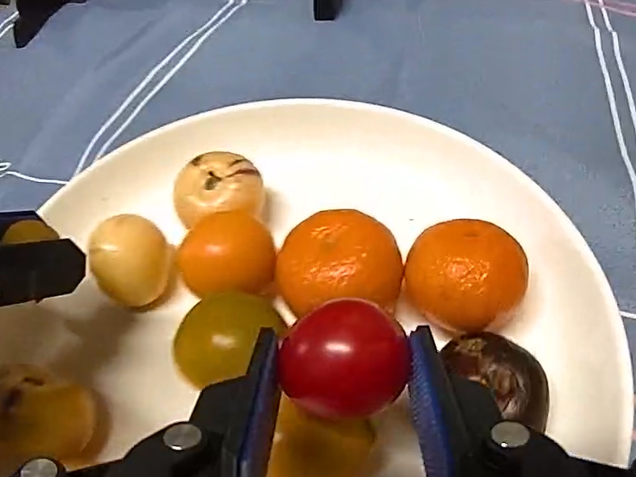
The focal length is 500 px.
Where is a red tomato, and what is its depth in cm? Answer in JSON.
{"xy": [343, 360], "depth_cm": 10.6}
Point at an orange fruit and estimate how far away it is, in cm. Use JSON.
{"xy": [464, 273], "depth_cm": 15.9}
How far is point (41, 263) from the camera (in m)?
0.134
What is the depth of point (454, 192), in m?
0.210
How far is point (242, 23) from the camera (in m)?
0.380
